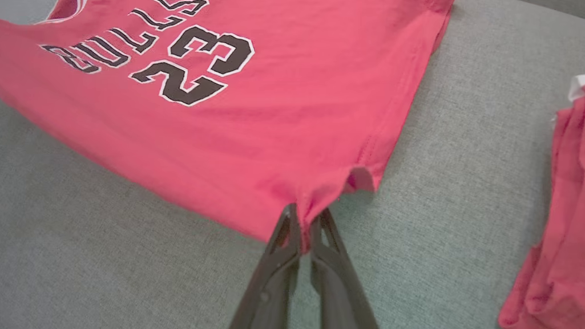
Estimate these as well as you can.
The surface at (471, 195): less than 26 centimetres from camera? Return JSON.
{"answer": true}
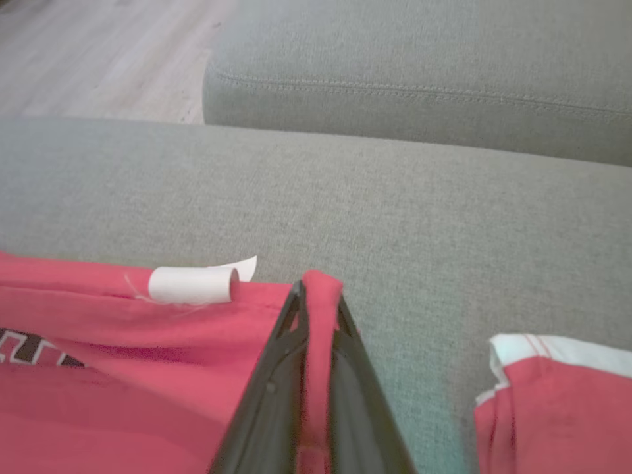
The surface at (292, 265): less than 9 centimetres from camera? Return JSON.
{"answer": false}
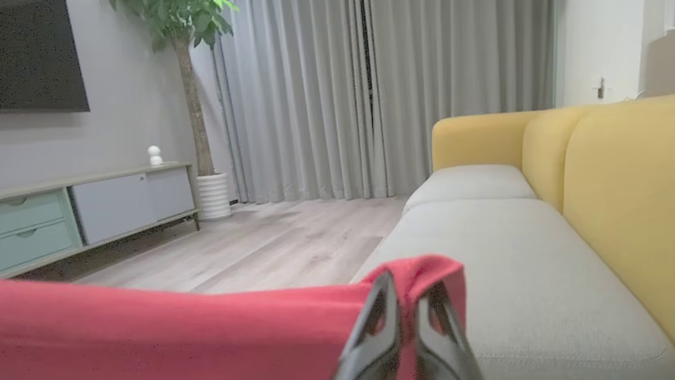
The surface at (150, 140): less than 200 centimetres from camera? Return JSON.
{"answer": false}
